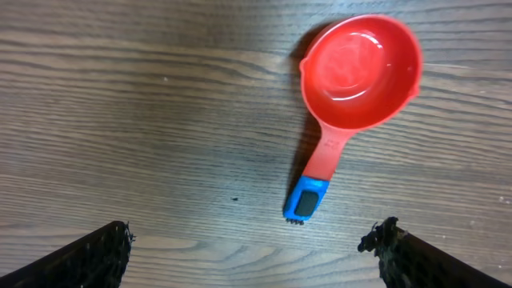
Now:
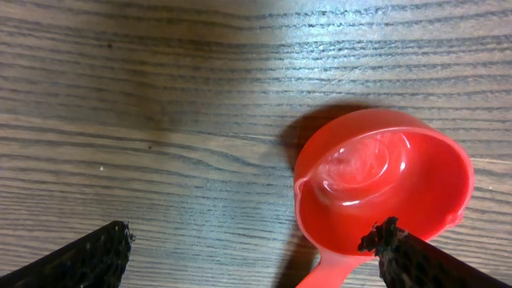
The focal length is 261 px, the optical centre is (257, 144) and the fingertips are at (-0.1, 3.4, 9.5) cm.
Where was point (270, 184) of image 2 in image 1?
[285, 88]
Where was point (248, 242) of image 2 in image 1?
[269, 140]
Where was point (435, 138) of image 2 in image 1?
[391, 24]
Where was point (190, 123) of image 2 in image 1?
[228, 41]
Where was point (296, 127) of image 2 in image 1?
[302, 42]
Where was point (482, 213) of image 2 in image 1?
[449, 112]
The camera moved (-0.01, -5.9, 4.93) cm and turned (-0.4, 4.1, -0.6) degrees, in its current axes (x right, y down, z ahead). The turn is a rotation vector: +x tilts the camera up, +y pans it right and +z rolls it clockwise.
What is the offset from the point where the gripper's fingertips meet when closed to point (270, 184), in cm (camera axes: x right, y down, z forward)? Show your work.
Match in image 1: (285, 88)
Lens distortion: small
Without the rotation = (285, 88) rotated by (0.4, -4.1, 0.6) degrees = (267, 87)
Disparity in y = 87 − 184 = -97 px
Pixels from centre = 87 − 144 = -57 px
Depth = (focal length × move down − pixels from centre × move ahead) / disparity = (261 × (-5.9) − (-57) × 4.93) / (-97) = (-1539.9 − (-281.01)) / (-97) = -1258.89 / (-97) = 13.0 cm
Right of the camera = (x − centre x) × depth / focal length = (270 − 257) × 13.0 / 261 = 0.6 cm
Down from the camera = (y − centre y) × depth / focal length = (184 − 144) × 13.0 / 261 = 2.0 cm
From the fingertips = (right, down, depth) − fingertips = (0.6, 2.0, 13.0) − (-0.1, 3.4, 9.5) = (0.7, -1.4, 3.5) cm
Between the fingers? no
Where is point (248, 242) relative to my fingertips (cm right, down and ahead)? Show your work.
Match in image 1: (269, 140)
Lens distortion: small
Without the rotation = (269, 140) rotated by (0.4, -4.1, 0.6) degrees = (250, 138)
Disparity in y = 138 − 242 = -104 px
Pixels from centre = 138 − 144 = -6 px
Depth = (focal length × move down − pixels from centre × move ahead) / disparity = (261 × (-5.9) − (-6) × 4.93) / (-104) = (-1539.9 − (-29.58)) / (-104) = -1510.32 / (-104) = 14.5 cm
Right of the camera = (x − centre x) × depth / focal length = (248 − 257) × 14.5 / 261 = -0.5 cm
Down from the camera = (y − centre y) × depth / focal length = (242 − 144) × 14.5 / 261 = 5.4 cm
From the fingertips = (right, down, depth) − fingertips = (-0.5, 5.4, 14.5) − (-0.1, 3.4, 9.5) = (-0.4, 2.0, 5.0) cm
Between the fingers? no
